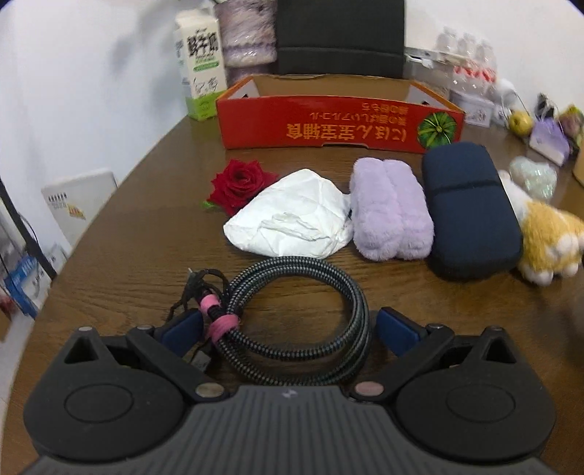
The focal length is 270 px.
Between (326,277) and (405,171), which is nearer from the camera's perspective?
(326,277)

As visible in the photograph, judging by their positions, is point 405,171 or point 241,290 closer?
point 241,290

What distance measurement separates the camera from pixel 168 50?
19.48 inches

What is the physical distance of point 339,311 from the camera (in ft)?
0.532

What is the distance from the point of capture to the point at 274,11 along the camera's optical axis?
38.6 cm

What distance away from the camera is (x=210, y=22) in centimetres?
35.8

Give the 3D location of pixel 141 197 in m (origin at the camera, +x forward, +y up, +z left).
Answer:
(0.276, 0.053, 0.171)

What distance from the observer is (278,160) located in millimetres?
315

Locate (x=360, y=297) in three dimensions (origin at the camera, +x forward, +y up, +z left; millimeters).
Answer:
(150, -31, -40)

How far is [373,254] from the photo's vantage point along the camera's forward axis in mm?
176

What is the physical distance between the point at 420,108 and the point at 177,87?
578 millimetres

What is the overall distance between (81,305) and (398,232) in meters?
0.242

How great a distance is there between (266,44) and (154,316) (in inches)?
19.98

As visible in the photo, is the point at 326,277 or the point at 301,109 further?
the point at 301,109

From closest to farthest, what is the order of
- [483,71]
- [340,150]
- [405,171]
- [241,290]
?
[241,290]
[405,171]
[340,150]
[483,71]

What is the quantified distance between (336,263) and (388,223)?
0.156ft

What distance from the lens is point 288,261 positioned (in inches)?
6.85

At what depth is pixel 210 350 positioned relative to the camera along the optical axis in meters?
0.134

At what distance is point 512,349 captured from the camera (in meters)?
0.065

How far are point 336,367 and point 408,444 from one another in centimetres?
8.9

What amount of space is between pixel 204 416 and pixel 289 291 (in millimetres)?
128

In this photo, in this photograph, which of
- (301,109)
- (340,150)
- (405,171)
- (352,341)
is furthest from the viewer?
(340,150)

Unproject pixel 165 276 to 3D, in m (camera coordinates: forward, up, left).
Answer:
(0.188, -0.025, 0.094)
